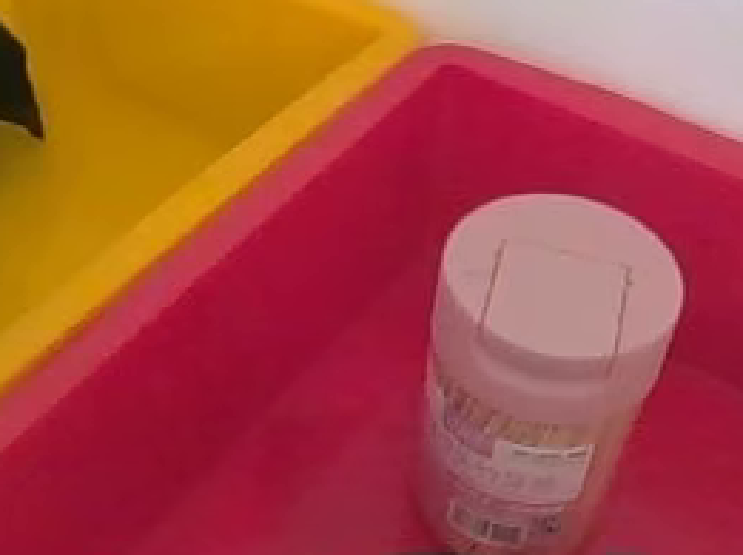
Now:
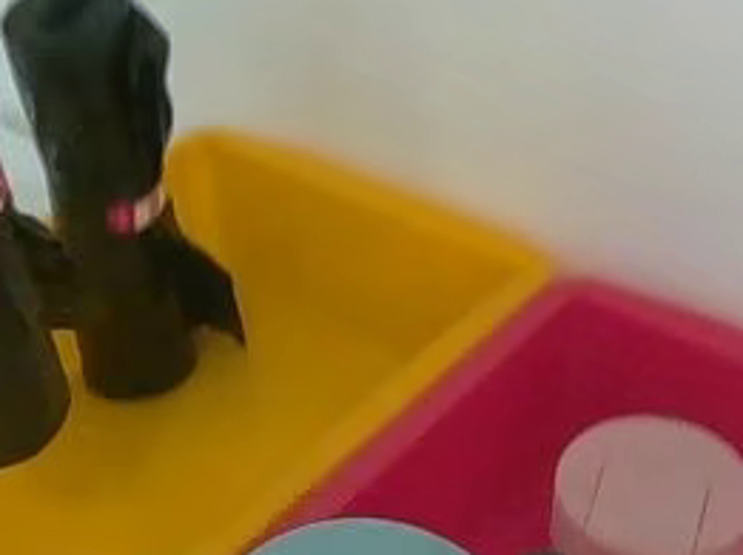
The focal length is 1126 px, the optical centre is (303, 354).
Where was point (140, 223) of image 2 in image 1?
out of view
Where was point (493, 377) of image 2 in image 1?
[353, 153]
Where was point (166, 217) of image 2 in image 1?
out of view
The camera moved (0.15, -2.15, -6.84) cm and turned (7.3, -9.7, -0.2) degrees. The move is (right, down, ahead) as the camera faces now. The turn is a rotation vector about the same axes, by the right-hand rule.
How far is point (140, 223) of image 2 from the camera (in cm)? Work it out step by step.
Same point in image 1: out of view, so can't triangulate
Estimated depth ≈ 39.6 cm
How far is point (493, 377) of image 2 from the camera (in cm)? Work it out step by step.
Same point in image 1: (353, 153)
Lens distortion: small
Without the rotation = (353, 153) rotated by (-7.3, 9.7, 0.2) degrees = (546, 297)
Parallax in y = 297 - 377 = -80 px
Pixels from centre = 297 - 354 = -57 px
Depth = (focal length × move down - pixels from centre × move ahead) / parallax = (1126 × (-2.15) - (-57) × (-6.84)) / (-80) = (-2420.9 - 389.88) / (-80) = -2810.78 / (-80) = 35.1 cm
